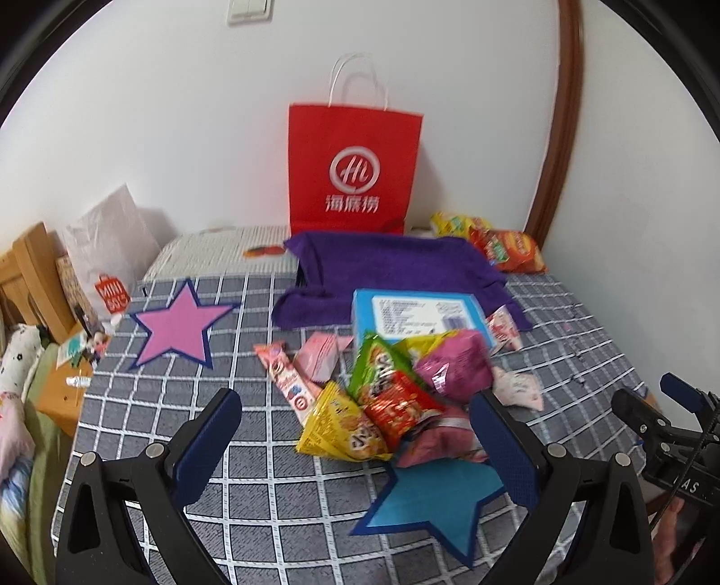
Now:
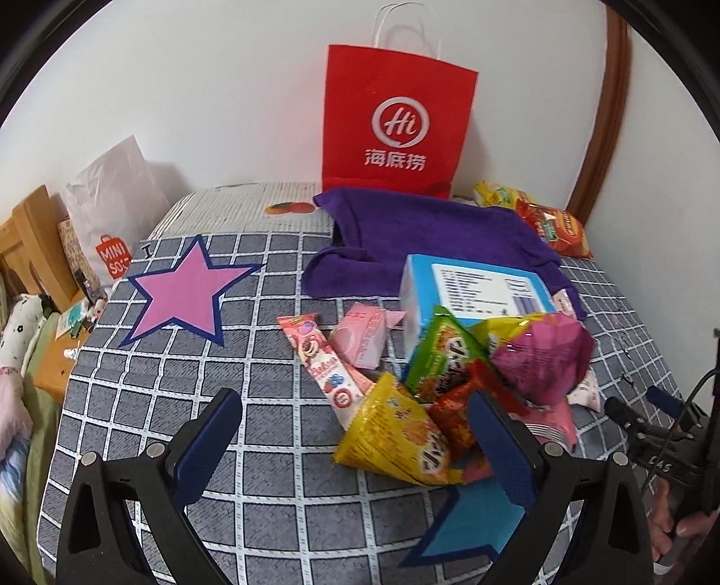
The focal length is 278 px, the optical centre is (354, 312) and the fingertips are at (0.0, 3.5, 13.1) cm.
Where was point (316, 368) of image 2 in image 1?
[281, 382]
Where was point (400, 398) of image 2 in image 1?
[340, 400]
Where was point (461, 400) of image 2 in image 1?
[389, 401]
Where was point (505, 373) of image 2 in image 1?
[426, 379]
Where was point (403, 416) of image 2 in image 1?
[341, 412]
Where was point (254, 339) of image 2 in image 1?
[236, 363]
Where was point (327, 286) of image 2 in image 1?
[293, 319]
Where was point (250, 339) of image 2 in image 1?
[233, 363]
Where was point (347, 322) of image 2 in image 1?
[307, 347]
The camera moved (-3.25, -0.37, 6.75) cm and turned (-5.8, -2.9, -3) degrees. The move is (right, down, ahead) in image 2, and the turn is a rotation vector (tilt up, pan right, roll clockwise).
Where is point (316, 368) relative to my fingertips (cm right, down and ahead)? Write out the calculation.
Same point in image 1: (281, 382)
Lens distortion: too large to triangulate
Depth ≈ 20.5 cm
Right of the camera = (x - centre x) × depth / focal length = (316 - 354) × 20.5 / 278 = -2.8 cm
Down from the camera = (y - centre y) × depth / focal length = (368 - 312) × 20.5 / 278 = 4.1 cm
Offset = (right, down, depth) - fingertips = (-2.8, 4.1, 20.5) - (0.0, 3.5, 13.1) = (-2.8, 0.6, 7.4) cm
Between the fingers? no
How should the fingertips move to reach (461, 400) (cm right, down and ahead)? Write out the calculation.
Same point in image 1: (389, 401)
Lens distortion: too large to triangulate
Depth ≈ 16.4 cm
Right of the camera ≈ 6.9 cm
Down from the camera ≈ 5.7 cm
Offset = (right, down, depth) - fingertips = (6.9, 5.7, 16.4) - (0.0, 3.5, 13.1) = (6.9, 2.2, 3.3) cm
Between the fingers? no
